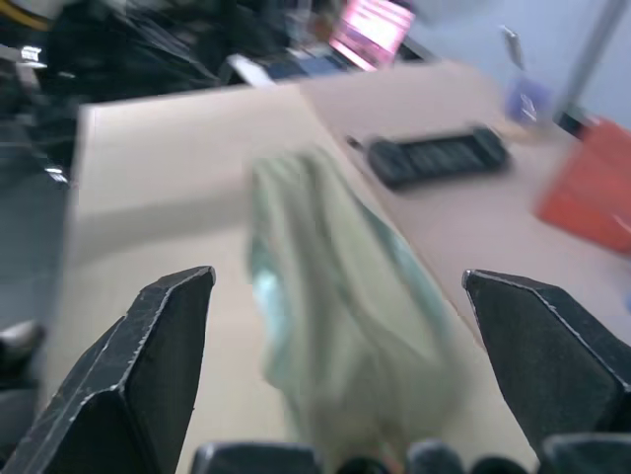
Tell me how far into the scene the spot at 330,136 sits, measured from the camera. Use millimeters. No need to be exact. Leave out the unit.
635
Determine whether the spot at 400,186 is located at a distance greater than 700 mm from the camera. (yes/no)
no
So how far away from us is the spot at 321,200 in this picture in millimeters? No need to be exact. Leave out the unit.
298
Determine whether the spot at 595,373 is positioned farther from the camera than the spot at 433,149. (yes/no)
no
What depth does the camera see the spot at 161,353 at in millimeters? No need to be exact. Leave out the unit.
67
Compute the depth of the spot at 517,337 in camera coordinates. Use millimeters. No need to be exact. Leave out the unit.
81
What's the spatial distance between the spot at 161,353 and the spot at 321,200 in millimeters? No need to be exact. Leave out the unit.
238
